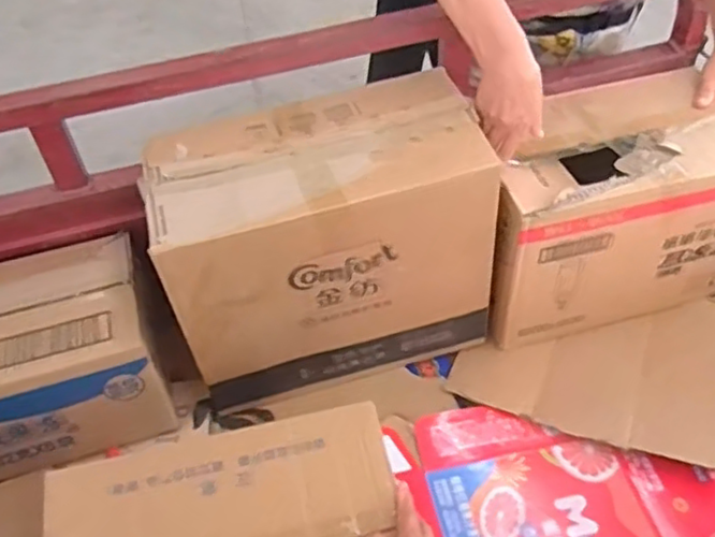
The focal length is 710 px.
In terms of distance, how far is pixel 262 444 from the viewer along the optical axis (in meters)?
0.77

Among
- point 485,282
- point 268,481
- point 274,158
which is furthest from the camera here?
point 485,282

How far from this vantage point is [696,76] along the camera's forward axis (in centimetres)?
108.9

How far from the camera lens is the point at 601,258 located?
39.43 inches

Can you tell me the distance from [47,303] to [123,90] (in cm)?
30.4

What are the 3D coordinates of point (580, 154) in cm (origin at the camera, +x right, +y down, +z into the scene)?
(31.6, -16.2, 101.2)

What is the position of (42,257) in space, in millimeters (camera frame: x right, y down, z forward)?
(-466, -17, 1056)

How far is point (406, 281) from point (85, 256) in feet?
1.55

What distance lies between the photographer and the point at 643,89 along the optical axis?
1084 millimetres

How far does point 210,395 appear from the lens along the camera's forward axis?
1.04 metres

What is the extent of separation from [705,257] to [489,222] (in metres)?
0.40

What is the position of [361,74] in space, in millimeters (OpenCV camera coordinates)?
(5, -263, 971)

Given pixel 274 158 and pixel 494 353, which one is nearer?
pixel 274 158

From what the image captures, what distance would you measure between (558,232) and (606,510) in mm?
362

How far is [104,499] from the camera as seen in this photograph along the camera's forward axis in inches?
29.16

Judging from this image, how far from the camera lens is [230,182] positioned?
2.837ft

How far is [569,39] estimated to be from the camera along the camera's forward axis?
1167 millimetres

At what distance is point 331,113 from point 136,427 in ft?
1.67

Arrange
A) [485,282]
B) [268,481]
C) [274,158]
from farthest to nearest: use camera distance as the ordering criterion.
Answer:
[485,282] > [274,158] > [268,481]

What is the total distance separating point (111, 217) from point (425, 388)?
20.71 inches

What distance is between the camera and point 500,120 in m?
0.92

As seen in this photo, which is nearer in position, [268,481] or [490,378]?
[268,481]
